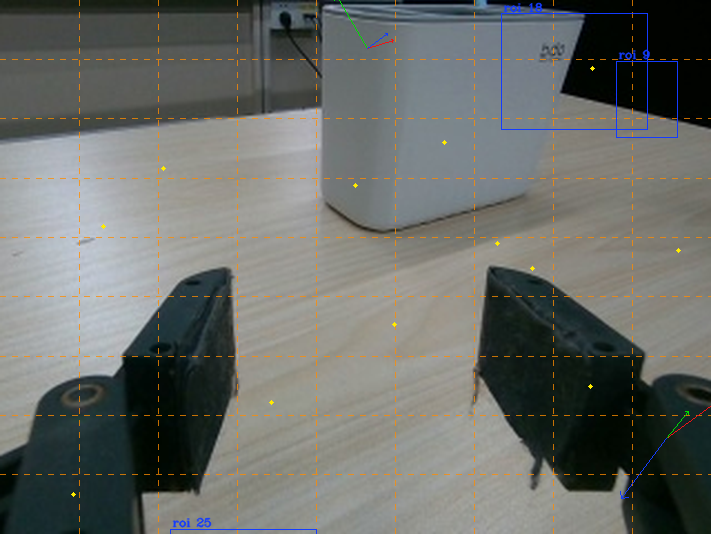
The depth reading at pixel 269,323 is 20 centimetres.
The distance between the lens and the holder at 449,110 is 26 centimetres.
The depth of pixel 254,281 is 23 centimetres.
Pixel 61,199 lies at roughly 29 centimetres from the camera.
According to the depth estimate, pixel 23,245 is 24 centimetres from the camera.
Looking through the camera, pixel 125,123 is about 138 centimetres away.
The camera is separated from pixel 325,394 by 17 centimetres.
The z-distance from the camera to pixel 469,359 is 20 centimetres.
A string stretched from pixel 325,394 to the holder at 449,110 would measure 16 centimetres.
